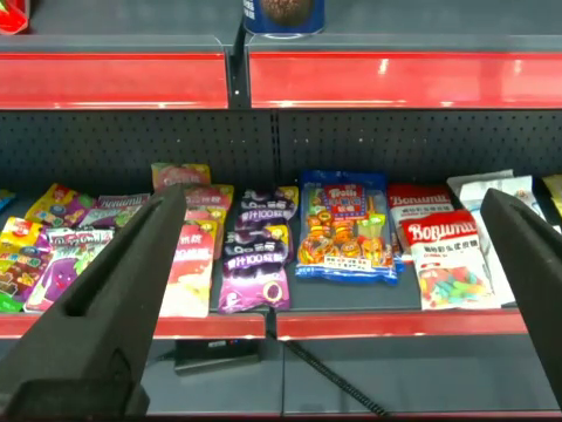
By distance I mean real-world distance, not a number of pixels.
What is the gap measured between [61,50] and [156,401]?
774 mm

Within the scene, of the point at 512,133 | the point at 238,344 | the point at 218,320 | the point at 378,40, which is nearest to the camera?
the point at 378,40

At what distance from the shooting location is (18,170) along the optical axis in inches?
30.75

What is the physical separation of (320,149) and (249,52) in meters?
0.451

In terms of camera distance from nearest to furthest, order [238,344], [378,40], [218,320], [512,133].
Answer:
1. [378,40]
2. [218,320]
3. [512,133]
4. [238,344]

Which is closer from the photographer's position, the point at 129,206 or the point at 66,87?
the point at 66,87

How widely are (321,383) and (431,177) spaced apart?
20.36 inches

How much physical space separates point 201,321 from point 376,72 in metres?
0.439

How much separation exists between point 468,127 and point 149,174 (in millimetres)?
615

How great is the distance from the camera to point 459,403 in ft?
2.755

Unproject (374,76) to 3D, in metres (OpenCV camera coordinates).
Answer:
(0.070, -0.099, 0.282)

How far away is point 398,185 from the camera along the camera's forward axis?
75.1 cm

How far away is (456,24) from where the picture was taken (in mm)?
303

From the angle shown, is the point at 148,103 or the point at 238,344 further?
the point at 238,344

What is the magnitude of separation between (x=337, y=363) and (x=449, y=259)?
43.0 centimetres

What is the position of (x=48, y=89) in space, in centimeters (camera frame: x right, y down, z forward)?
(-17.7, -9.3, 30.7)

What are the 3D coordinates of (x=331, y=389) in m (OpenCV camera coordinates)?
(0.117, 0.404, 0.853)

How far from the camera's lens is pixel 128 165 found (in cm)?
76.3

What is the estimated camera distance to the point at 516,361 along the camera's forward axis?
2.952 feet

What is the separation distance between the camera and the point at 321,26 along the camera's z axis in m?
0.300

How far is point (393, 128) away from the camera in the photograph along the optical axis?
0.694 metres

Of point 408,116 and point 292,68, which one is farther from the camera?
point 408,116

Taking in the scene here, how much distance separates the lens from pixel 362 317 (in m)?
0.570
